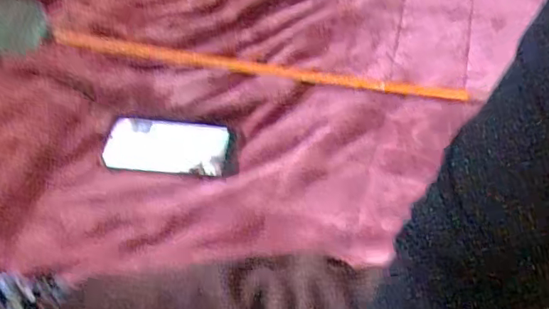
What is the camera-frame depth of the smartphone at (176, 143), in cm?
70.0
